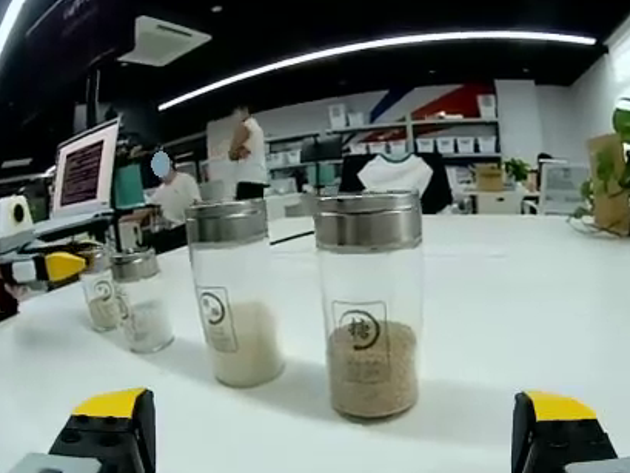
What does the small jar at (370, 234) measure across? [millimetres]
around 48 mm
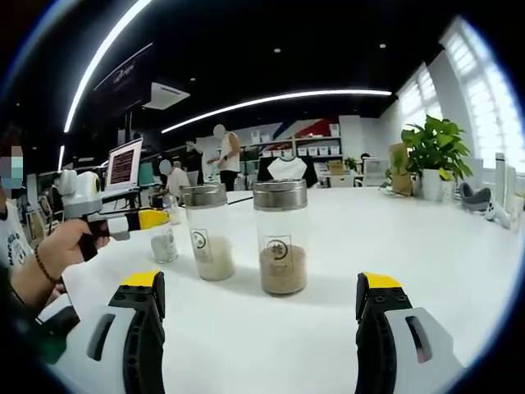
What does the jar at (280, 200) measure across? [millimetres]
around 46 mm
